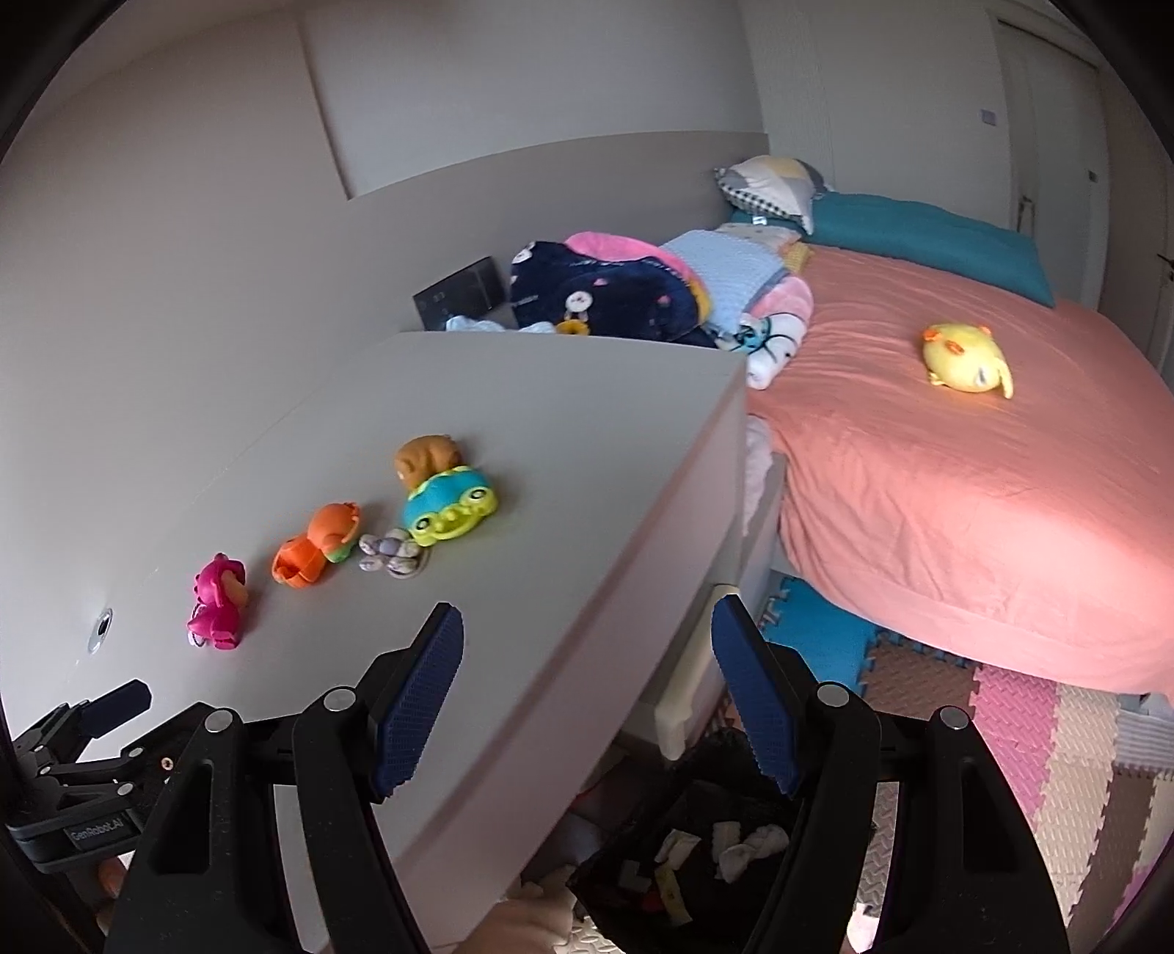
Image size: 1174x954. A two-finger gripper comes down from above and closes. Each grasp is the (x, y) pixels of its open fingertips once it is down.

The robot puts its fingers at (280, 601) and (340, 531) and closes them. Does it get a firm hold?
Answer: No

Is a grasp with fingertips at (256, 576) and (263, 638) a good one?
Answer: No

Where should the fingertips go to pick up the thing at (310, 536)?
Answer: [[274, 584], [377, 525]]

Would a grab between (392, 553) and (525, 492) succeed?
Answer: Yes

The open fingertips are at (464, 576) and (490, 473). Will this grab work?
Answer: Yes

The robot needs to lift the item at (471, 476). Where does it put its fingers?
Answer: [[403, 556], [511, 491]]

